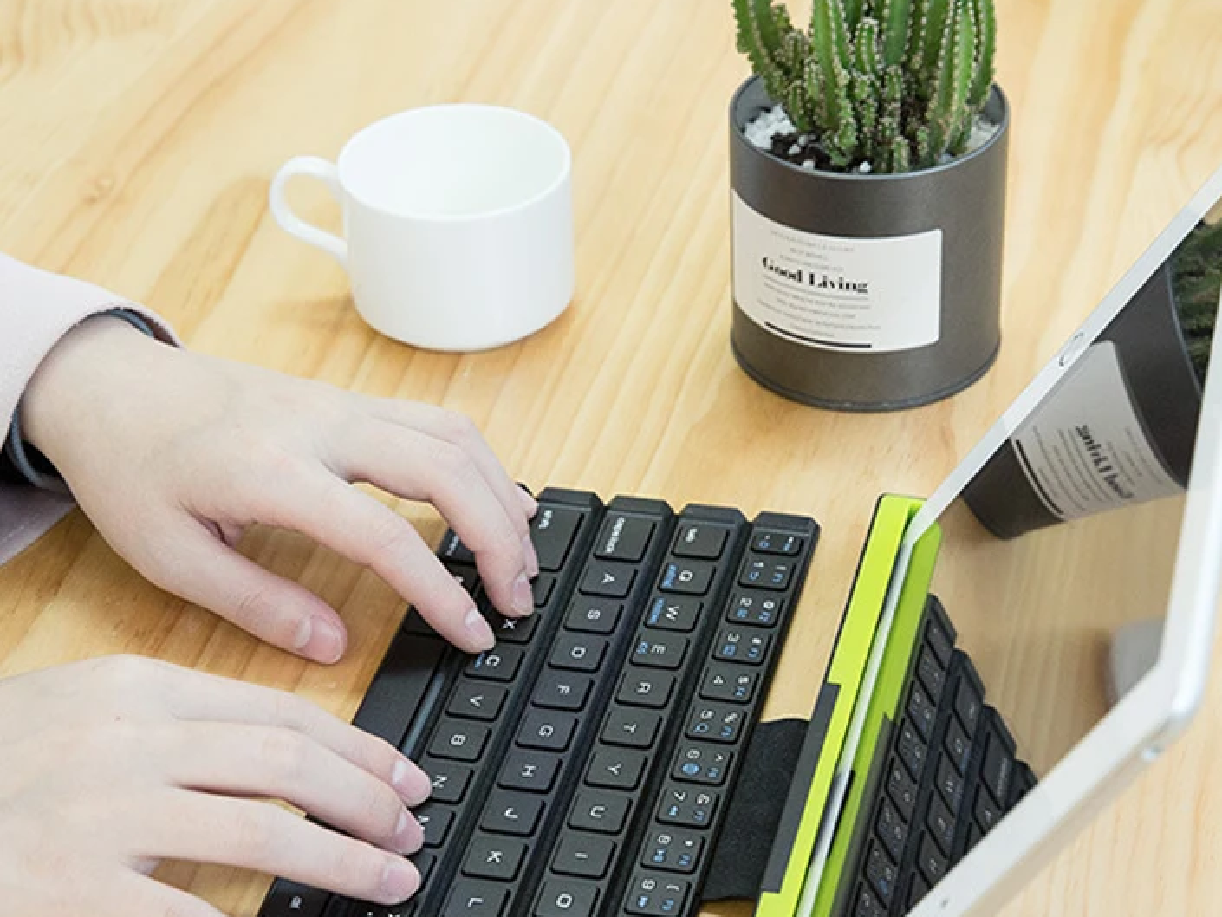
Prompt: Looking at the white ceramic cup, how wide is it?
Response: ~10.3 cm

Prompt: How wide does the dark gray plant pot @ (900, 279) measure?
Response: ~8.4 cm

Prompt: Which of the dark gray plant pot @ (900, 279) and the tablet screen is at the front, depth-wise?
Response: The tablet screen

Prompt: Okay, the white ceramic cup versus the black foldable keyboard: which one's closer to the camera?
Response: The black foldable keyboard

